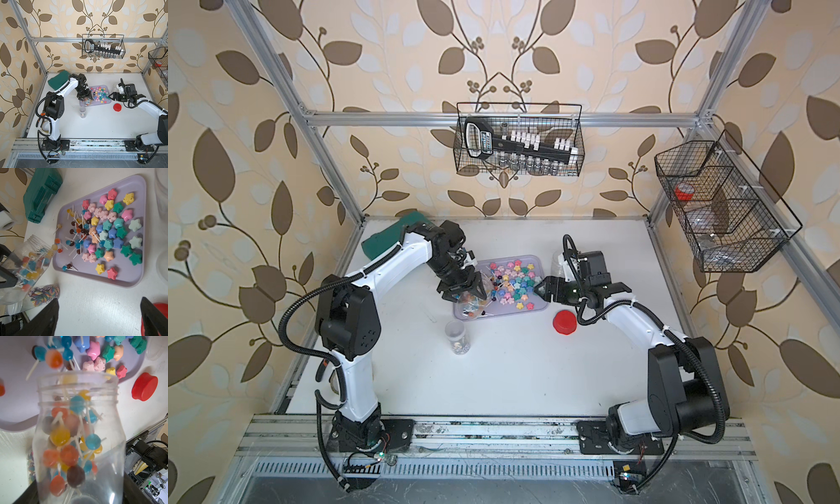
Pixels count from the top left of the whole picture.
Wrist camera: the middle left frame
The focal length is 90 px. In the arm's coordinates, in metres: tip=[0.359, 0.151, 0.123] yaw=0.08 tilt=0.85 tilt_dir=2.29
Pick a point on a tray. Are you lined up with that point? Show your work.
Tray: at (127, 275)
Where the gripper would land if lowered straight down: (128, 287)
Error right in the picture: about -0.003 m
Error up in the picture: about 0.020 m
Picture right, in the arm's axes = (cos(yaw), sin(yaw)) = (cos(0.08), sin(0.08)) = (0.997, 0.080)
Picture up, in the arm's axes = (-sin(yaw), cos(yaw)) = (-0.080, 0.997)
Move = error right * picture right + error up * picture up = -0.003 * (0.997, 0.080) + 0.020 * (-0.080, 0.997) = (-0.005, 0.020) m
Goal = tip + move = (0.359, 0.151) + (-0.005, 0.020) = (0.354, 0.171) m
Distance to move = sqrt((-0.005)^2 + 0.020^2) = 0.021 m
Lined up (within 0.02 m)? 0.021 >= 0.02, so no
